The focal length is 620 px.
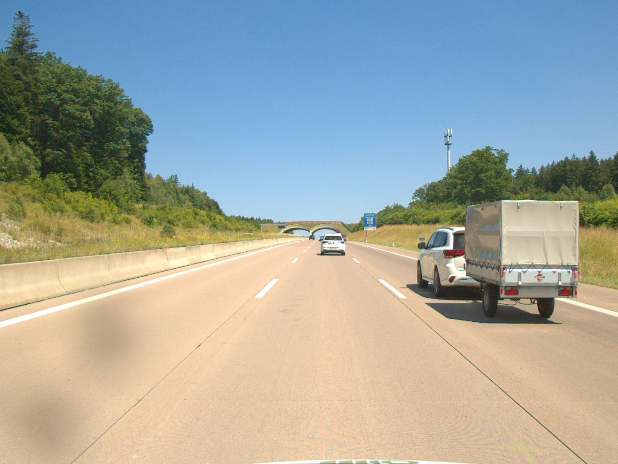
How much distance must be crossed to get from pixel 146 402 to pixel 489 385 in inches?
130

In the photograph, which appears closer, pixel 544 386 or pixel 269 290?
pixel 544 386

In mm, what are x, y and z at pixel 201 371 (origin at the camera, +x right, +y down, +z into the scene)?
(-1180, 1457, 6891)

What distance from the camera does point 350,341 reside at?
29.0 ft

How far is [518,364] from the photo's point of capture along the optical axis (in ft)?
24.2

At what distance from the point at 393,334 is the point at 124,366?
4031 millimetres

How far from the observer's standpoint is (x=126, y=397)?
5.82 meters

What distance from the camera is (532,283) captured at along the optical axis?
30.7ft

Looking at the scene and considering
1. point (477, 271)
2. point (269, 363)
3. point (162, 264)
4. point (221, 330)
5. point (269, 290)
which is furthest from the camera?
point (162, 264)

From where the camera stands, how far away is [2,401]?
5747 mm

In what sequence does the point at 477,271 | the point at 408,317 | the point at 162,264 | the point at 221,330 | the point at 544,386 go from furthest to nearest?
the point at 162,264 > the point at 477,271 > the point at 408,317 > the point at 221,330 > the point at 544,386

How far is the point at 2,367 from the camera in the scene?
718cm

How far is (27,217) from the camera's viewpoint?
2966 inches

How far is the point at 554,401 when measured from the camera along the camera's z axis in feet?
18.6

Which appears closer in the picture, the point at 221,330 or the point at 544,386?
the point at 544,386

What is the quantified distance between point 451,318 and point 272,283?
8234mm

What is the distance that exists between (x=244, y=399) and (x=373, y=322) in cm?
509

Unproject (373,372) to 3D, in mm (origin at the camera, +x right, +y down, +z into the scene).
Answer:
(710, 1468, 6819)

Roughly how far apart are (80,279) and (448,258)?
931 cm

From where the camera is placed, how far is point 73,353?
7.94 m

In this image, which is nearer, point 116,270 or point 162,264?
point 116,270

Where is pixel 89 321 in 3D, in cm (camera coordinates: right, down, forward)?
(-368, 143, 1063)

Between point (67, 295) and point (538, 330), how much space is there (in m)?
10.6
